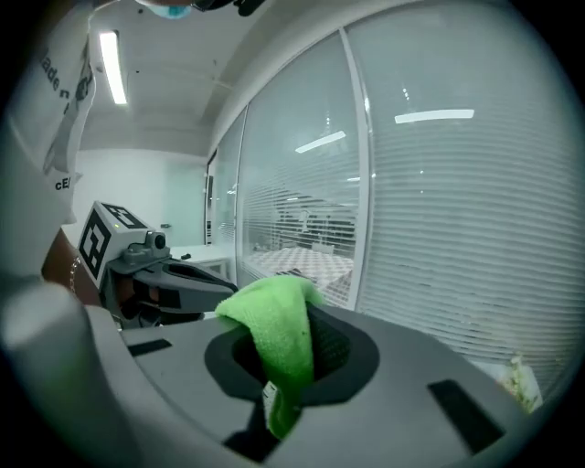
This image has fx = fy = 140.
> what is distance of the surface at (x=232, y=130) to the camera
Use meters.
1.371 m.
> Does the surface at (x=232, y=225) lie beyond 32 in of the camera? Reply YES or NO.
YES.
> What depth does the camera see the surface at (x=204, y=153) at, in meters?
2.512 m.
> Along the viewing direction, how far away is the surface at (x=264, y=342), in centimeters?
6.1 cm.
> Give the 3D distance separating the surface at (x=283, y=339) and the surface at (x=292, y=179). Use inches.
27.3 in.
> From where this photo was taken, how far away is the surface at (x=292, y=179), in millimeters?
673 mm.
